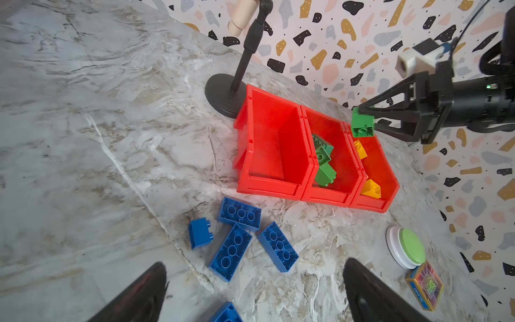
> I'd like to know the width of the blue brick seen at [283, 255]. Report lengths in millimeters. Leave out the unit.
37
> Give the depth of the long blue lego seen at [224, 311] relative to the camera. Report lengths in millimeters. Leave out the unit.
212
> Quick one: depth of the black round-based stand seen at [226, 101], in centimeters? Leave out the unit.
37.5
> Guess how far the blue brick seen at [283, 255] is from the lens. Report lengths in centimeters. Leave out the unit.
28.3
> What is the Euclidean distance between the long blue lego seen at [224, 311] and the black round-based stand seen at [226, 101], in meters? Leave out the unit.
0.332
